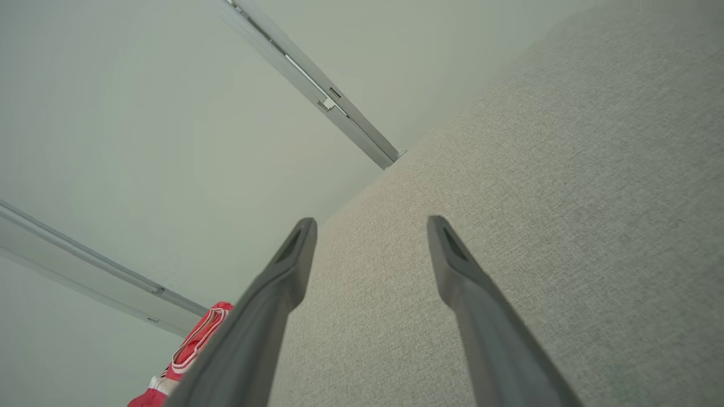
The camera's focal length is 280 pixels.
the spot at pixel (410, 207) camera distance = 13 in
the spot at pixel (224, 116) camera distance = 27 in
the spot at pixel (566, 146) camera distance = 9 in
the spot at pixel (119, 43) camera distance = 24 in
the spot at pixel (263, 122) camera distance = 28 in
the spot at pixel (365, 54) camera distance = 25 in
